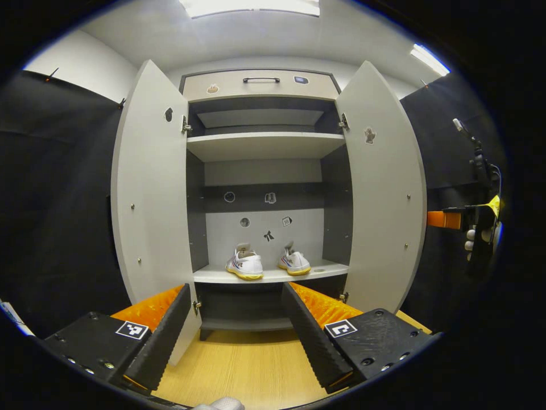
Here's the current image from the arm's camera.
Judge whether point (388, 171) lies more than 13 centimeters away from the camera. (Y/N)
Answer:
Y
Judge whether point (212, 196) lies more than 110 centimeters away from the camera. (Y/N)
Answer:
N
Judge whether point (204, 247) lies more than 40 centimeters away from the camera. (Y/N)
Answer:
Y
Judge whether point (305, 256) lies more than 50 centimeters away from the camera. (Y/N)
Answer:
Y
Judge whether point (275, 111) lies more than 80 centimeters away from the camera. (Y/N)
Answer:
N
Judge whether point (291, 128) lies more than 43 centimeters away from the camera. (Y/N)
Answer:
Y
